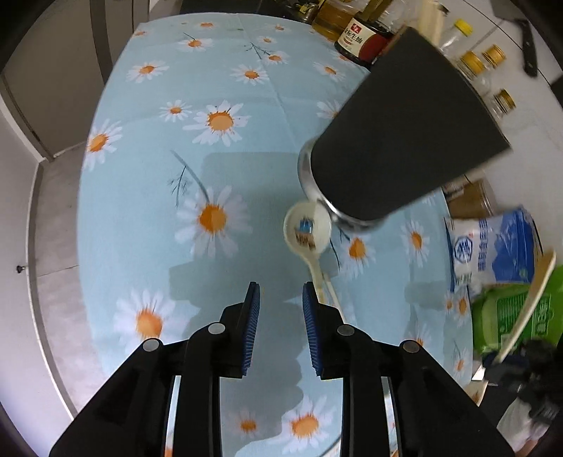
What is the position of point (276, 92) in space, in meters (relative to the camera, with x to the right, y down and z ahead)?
(-0.009, -0.178, 0.229)

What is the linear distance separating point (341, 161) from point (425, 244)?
6.99 inches

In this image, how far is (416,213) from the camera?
0.249 m

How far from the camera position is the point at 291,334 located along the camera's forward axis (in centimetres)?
16.2

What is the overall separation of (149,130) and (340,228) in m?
0.213

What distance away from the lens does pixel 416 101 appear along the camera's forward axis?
8.4 centimetres

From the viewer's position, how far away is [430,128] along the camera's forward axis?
88 millimetres

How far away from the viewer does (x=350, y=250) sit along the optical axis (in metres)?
0.199

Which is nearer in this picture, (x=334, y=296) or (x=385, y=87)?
(x=385, y=87)

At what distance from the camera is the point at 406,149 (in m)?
0.109

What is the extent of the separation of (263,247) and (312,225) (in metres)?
0.045

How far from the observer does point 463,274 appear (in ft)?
0.771

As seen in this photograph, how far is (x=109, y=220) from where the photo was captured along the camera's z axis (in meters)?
0.138

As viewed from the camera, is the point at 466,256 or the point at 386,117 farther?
the point at 466,256

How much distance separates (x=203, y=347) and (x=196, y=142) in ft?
0.590

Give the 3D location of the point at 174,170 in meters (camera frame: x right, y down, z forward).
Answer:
(-0.095, -0.056, 0.166)

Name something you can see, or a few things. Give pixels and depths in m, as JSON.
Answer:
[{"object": "small patterned spoon", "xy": [307, 231], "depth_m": 0.181}, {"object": "tabletop", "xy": [148, 148], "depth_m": 0.163}]

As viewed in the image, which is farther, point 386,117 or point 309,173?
point 309,173
